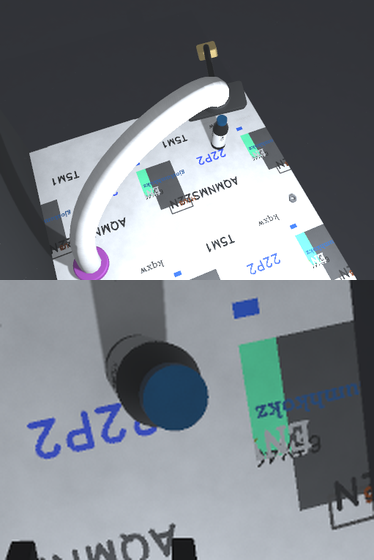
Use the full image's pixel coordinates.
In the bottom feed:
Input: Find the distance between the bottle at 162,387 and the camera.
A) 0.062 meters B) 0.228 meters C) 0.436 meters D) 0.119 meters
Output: B) 0.228 meters
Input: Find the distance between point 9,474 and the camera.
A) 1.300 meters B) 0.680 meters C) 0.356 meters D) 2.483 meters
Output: C) 0.356 meters
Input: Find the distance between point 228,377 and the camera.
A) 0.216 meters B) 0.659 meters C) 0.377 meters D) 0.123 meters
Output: C) 0.377 meters
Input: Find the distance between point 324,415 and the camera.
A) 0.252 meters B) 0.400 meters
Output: B) 0.400 meters
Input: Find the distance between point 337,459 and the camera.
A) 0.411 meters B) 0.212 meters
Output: A) 0.411 meters
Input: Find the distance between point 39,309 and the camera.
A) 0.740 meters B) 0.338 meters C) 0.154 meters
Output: B) 0.338 meters
